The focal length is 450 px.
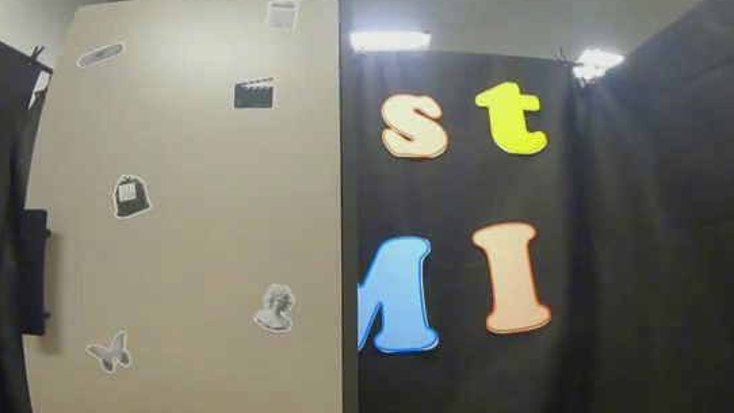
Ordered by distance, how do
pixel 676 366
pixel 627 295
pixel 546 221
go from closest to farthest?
pixel 676 366 → pixel 627 295 → pixel 546 221

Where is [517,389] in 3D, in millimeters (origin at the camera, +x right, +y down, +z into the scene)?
(368, 477, 896)

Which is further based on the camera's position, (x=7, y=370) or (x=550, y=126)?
(x=550, y=126)

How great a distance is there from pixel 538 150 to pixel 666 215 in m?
0.434

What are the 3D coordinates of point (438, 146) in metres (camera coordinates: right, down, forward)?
(0.194, -0.186, 1.162)

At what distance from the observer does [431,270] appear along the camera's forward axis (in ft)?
3.323

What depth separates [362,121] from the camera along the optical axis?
46.99 inches

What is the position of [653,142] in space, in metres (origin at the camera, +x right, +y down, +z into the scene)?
(0.713, -0.205, 0.905)

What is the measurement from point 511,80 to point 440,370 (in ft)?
3.255

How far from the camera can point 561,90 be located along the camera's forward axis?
4.138 ft

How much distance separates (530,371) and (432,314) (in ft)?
0.954

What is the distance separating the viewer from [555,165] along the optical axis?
3.741ft

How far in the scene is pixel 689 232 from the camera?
2.476 feet

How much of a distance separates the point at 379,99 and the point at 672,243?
0.885 metres

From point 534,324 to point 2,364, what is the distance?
131.0 cm

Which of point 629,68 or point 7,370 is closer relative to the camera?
point 7,370

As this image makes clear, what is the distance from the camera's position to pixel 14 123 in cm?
99.7

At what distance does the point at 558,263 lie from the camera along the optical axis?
1018 millimetres

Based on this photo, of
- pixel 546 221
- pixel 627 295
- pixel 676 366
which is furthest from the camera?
pixel 546 221

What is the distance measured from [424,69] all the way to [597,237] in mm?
752

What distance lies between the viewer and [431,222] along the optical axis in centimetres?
106.5

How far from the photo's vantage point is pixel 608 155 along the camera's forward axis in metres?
1.057
